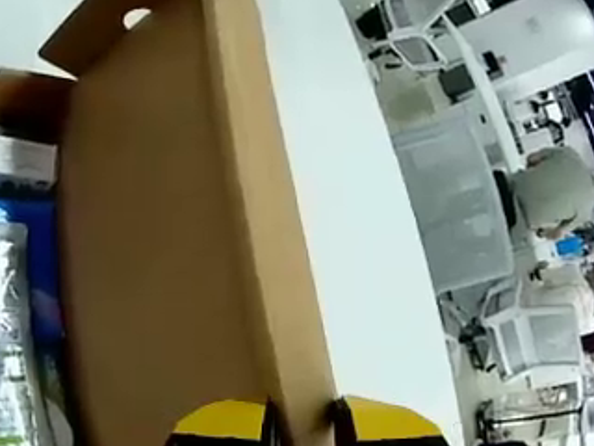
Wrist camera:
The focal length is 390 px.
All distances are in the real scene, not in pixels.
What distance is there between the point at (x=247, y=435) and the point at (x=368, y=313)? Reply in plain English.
distance from the point at (x=247, y=435) to the point at (x=368, y=313) is roughly 52.7 cm
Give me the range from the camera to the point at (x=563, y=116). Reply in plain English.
Looking through the camera, the point at (x=563, y=116) is about 439.7 cm away.
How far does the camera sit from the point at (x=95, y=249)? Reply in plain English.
The z-distance from the camera to the point at (x=95, y=249) is 20.5 cm.
